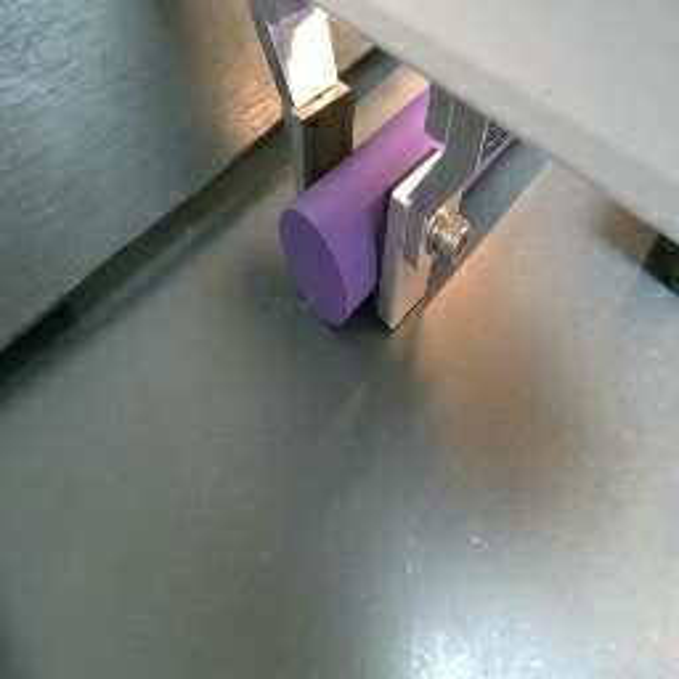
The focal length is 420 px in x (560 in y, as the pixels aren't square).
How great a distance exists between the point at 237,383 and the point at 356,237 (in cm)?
5.1

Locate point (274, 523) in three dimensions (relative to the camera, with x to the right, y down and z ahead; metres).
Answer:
(-0.015, 0.037, 0.112)

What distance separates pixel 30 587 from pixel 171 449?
0.136ft

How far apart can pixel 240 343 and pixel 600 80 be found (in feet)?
0.360

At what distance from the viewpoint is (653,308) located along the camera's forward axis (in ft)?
0.470

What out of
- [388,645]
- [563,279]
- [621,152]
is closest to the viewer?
[621,152]

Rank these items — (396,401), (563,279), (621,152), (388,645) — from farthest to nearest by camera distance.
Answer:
(563,279), (396,401), (388,645), (621,152)

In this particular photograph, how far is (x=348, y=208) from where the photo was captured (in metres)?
0.128

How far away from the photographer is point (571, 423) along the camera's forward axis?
0.409ft

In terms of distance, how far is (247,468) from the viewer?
119 mm

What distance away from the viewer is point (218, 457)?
121 mm

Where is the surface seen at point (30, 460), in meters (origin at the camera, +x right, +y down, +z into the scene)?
(-0.088, 0.026, 0.120)

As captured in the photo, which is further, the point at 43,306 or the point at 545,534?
the point at 43,306

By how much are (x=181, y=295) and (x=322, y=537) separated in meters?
0.081

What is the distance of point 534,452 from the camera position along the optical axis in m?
0.121

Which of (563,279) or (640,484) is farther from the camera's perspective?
(563,279)

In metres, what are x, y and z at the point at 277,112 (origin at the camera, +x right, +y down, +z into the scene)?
(-0.023, -0.072, 0.172)

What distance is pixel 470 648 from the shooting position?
9.9 centimetres

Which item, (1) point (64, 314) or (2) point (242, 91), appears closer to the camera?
(1) point (64, 314)

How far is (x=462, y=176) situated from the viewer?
101 mm

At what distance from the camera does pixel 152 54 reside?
149 mm

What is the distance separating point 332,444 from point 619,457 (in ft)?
0.274

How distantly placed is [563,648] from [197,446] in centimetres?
10.3
